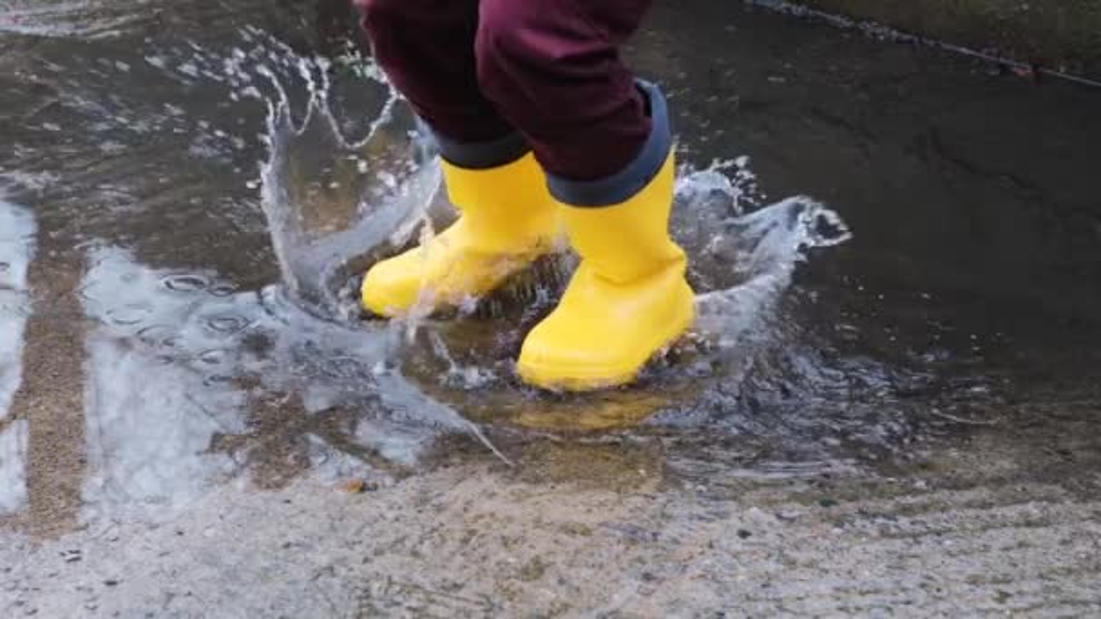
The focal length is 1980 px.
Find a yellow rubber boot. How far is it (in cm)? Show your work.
Position in the image: (614, 295)
Edges: (567, 390), (672, 156)
Apparent size = sqrt((672 - 567)^2 + (390 - 156)^2) = 256 px
Actual size ≈ 21.5 cm
Depth = focal length * actual size / apparent size = 1980 * 21.5 / 256 = 166.3 cm
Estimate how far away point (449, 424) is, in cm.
157.5
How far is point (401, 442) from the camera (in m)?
1.552
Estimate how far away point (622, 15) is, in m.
1.530
